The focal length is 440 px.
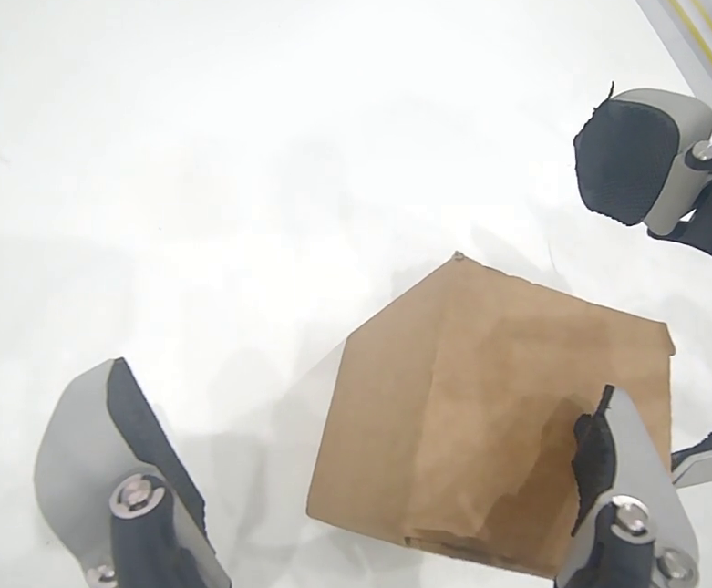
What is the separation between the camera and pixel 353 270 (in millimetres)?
210

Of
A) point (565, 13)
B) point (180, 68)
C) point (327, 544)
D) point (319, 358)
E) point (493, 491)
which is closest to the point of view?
point (493, 491)

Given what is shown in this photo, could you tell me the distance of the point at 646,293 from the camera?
0.306 metres

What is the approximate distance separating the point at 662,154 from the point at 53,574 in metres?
0.255

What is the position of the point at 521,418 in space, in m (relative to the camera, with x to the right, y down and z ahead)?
(0.046, 0.034, 0.114)

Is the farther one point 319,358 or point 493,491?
point 319,358

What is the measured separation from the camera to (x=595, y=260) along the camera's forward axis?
293 mm

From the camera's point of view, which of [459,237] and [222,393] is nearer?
[222,393]

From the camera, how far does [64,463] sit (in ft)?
0.253

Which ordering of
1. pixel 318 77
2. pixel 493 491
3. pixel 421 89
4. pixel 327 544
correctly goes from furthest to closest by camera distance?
pixel 421 89 → pixel 318 77 → pixel 327 544 → pixel 493 491

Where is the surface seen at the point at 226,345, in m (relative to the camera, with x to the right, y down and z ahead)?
(-0.051, 0.020, 0.173)

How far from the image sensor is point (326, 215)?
0.706 ft

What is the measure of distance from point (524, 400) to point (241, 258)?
127mm

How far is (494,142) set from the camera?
0.288 metres

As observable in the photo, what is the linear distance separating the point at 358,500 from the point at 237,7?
0.239 m

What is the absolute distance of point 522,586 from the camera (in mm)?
184

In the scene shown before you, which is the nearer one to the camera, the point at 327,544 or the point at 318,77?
the point at 327,544

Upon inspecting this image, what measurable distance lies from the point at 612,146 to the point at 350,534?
0.190m

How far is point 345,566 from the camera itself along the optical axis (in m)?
0.158

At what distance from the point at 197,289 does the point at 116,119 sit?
7.6cm

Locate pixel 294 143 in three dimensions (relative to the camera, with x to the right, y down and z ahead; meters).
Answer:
(-0.029, -0.070, 0.223)

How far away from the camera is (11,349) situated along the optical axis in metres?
0.145

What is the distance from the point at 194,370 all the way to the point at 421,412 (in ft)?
0.312
